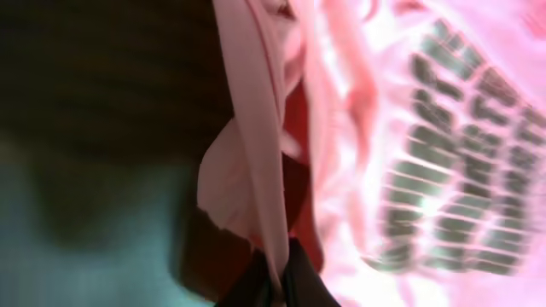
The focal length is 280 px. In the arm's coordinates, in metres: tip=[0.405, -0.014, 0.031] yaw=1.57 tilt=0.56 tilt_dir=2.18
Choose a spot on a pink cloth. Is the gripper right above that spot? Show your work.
Pink cloth: pixel (421, 71)
Where the gripper would land: (237, 217)
Gap right in the picture: about 0.128 m
Gap up in the picture: about 0.076 m
Picture right, in the arm's axes = (cos(yaw), sin(yaw)) = (cos(1.57), sin(1.57)) = (0.001, 1.000)
Picture up, in the arm's axes = (-sin(yaw), cos(yaw)) = (-1.000, 0.001)
Move = gap right * picture right + gap up * picture up = 0.128 * (0.001, 1.000) + 0.076 * (-1.000, 0.001) = (-0.076, 0.128) m
New position = tip + move = (0.405, -0.014) + (-0.076, 0.128) = (0.329, 0.114) m
Distance to move = sqrt((-0.076)^2 + 0.128^2) = 0.149 m
Lined up (within 0.02 m)? 0.149 >= 0.02, so no
